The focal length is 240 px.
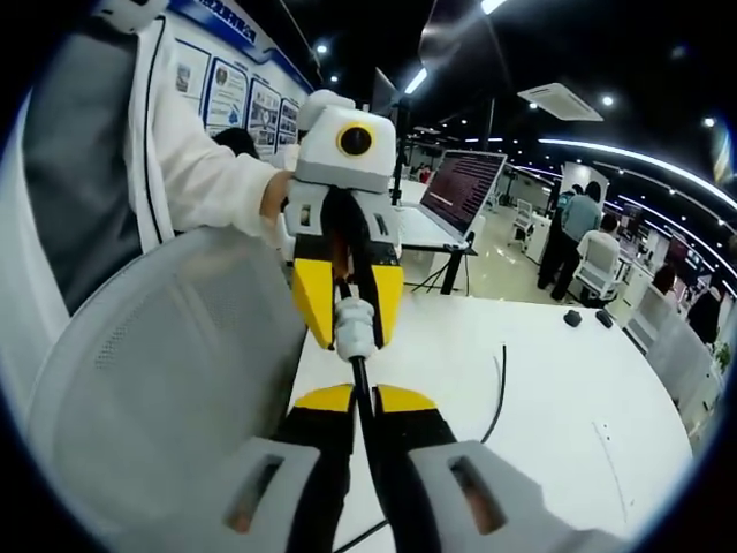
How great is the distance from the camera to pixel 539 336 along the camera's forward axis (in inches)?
19.71

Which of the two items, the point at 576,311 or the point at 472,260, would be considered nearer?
the point at 576,311

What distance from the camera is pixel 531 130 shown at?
3323 millimetres

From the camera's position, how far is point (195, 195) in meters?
0.234

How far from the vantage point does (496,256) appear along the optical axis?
11.008ft

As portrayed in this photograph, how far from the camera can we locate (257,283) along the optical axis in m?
0.334

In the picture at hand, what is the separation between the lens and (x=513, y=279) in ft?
8.877

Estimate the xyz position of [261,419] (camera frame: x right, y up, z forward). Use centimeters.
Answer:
(-14.2, -18.9, 26.0)

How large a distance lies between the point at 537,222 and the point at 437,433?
423.6 centimetres

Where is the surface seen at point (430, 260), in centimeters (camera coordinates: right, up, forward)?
(54.2, 15.0, 210.2)

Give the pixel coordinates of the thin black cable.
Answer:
(359,381)

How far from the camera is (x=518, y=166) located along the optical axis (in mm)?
4594

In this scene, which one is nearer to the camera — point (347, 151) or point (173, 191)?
point (347, 151)

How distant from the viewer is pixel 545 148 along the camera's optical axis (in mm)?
3844

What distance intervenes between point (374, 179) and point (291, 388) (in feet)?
1.083

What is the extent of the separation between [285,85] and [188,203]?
3262 mm

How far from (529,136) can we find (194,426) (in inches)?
228.49
